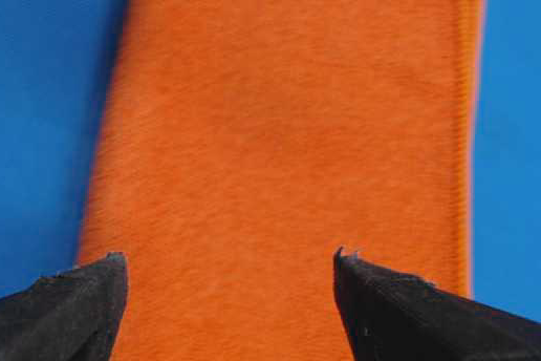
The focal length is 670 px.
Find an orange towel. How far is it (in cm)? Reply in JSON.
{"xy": [280, 131], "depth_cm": 23.9}
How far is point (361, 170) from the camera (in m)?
0.244
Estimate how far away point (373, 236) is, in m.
0.239
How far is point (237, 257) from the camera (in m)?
0.224
